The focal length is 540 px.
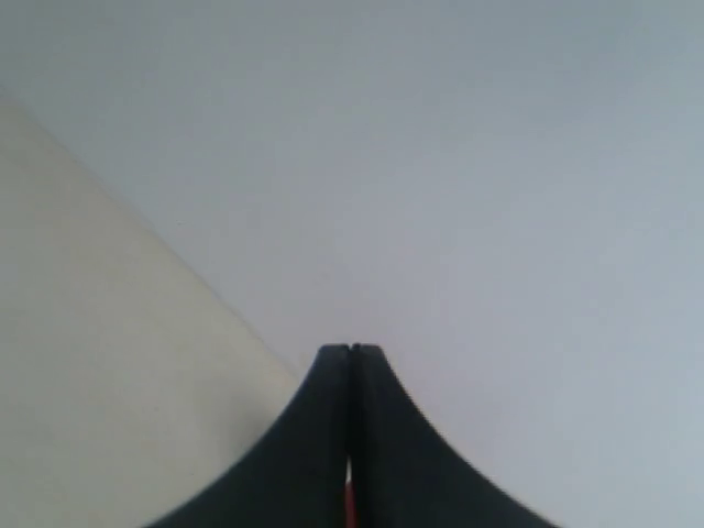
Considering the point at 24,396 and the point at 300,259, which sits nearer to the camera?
the point at 24,396

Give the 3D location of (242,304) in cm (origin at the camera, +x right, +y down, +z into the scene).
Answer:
(-13.9, 8.4, 69.9)

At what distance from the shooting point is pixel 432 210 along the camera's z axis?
655mm

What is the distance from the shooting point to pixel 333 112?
2.017ft

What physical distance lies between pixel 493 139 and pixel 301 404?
22.83 inches

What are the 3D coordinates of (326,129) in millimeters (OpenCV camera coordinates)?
(-27, -126, 621)

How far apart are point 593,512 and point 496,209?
19.91 inches

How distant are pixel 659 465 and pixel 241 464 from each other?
89.6cm

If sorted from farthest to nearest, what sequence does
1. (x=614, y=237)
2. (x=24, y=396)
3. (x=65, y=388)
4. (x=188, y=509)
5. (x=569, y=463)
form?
(x=569, y=463)
(x=614, y=237)
(x=65, y=388)
(x=24, y=396)
(x=188, y=509)

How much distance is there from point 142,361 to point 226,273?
211mm

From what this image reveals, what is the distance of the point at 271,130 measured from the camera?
2.040ft

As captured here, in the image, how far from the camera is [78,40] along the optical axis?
0.589 meters

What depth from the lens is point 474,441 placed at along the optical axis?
0.773 m

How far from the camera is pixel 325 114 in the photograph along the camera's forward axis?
616 mm

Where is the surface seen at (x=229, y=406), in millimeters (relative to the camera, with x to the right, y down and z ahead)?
(-123, 170, 553)

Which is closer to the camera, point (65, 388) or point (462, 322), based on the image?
point (65, 388)

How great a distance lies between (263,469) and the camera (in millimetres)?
71

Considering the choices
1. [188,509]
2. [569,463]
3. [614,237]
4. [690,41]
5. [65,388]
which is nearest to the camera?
[188,509]

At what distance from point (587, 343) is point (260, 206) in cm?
46.1

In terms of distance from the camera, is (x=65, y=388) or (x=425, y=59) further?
(x=425, y=59)

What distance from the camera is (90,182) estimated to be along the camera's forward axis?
2.071 feet

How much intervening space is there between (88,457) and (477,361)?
0.500m

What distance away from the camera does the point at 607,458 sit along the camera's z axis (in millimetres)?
781
